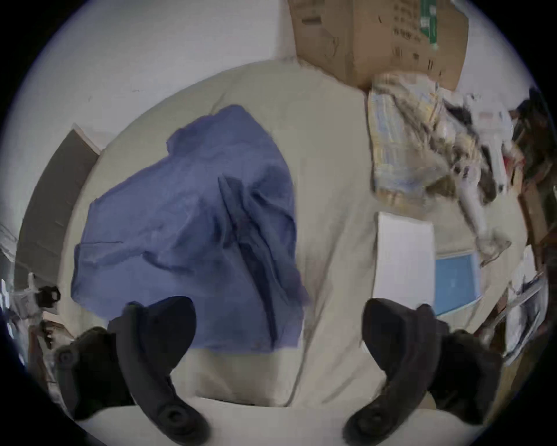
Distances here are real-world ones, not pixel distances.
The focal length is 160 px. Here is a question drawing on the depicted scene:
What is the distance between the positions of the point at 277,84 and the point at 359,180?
1.244 feet

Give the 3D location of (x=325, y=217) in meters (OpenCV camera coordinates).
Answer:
(0.054, -0.007, 0.184)

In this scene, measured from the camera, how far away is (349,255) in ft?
0.533

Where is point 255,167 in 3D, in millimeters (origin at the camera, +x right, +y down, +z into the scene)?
(-34, -81, 228)

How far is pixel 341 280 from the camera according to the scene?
15.3 centimetres

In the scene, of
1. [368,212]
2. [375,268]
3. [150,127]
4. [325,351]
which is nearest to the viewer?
[325,351]

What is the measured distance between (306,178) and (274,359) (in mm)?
214

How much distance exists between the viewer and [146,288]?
200 mm

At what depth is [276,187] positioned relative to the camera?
0.210 metres

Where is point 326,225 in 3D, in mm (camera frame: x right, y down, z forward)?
(54, 3, 180)

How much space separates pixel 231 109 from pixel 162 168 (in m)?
0.202

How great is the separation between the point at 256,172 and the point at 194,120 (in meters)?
0.283

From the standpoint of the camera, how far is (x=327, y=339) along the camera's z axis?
0.429 feet

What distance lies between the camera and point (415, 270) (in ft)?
0.459

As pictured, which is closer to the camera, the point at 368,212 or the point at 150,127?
the point at 368,212

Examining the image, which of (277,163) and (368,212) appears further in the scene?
(277,163)

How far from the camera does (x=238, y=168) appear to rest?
23.3 centimetres

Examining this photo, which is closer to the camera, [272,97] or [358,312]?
[358,312]

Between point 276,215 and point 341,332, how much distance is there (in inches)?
5.77

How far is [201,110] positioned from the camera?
1.158 feet

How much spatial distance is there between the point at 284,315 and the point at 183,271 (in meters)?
0.157

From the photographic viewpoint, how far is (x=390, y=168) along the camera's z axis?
191mm

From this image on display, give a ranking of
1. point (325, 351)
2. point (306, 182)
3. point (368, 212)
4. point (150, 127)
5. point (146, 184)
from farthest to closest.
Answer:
1. point (150, 127)
2. point (146, 184)
3. point (306, 182)
4. point (368, 212)
5. point (325, 351)
